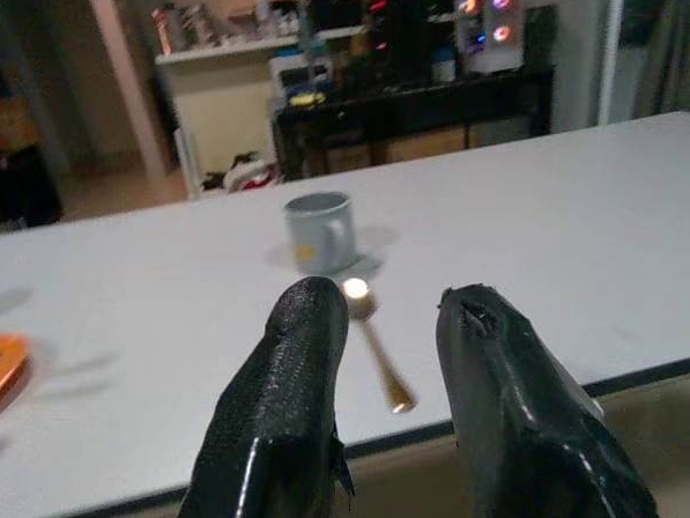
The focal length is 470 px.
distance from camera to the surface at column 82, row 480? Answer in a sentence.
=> From where the picture was taken, the surface at column 82, row 480 is about 33.3 centimetres away.
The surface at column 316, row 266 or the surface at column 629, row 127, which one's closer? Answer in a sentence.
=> Looking at the surface at column 629, row 127 and the surface at column 316, row 266, the camera sits closer to the surface at column 316, row 266.
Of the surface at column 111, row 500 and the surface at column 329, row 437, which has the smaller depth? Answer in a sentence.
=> The surface at column 111, row 500 and the surface at column 329, row 437 differ in depth, and the closer of them is the surface at column 329, row 437.
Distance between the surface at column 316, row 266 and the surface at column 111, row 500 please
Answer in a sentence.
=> From the surface at column 316, row 266 to the surface at column 111, row 500 it is 29.5 centimetres.
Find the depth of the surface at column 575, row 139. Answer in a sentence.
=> Relative to the camera, the surface at column 575, row 139 sits at a depth of 96.0 centimetres.
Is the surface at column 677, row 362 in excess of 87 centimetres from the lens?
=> No.
